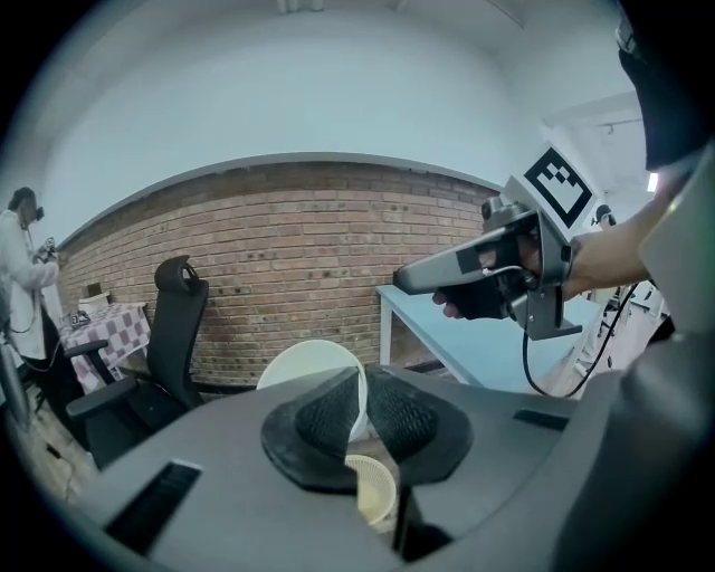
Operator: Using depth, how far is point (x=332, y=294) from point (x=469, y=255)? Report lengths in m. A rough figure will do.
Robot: 0.85 metres
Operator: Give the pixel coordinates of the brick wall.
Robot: (x=312, y=245)
